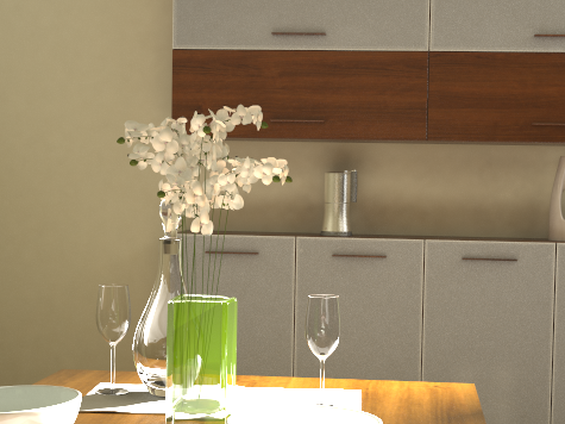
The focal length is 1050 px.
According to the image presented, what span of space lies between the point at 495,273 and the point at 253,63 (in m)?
1.43

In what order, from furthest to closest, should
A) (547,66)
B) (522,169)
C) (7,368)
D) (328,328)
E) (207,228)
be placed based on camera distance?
1. (7,368)
2. (522,169)
3. (547,66)
4. (328,328)
5. (207,228)

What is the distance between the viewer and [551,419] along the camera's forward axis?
4.65 m

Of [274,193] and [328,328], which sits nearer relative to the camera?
[328,328]

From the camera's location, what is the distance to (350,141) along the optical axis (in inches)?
192

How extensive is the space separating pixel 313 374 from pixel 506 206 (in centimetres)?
122

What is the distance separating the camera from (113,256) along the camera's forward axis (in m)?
5.23

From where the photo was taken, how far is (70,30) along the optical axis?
5.23 m

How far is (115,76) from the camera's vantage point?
5205mm

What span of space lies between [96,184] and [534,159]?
6.97ft

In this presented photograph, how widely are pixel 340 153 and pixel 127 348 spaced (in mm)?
1425

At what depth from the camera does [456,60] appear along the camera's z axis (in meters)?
4.66

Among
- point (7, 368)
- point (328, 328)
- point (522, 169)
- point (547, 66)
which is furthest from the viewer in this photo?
point (7, 368)

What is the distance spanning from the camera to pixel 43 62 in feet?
17.2

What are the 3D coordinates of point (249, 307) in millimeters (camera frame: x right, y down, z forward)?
(-151, 437, 4802)

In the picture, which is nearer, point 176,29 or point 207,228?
point 207,228

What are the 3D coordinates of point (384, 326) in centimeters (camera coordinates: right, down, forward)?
(46, 52, 473)

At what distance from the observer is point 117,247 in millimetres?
5223

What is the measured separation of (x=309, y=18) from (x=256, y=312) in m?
1.34

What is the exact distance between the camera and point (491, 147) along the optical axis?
499cm

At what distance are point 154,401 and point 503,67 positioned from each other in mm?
2921

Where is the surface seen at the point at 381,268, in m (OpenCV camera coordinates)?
(0.44, 0.25, 4.72)

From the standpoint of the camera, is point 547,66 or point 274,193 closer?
point 547,66
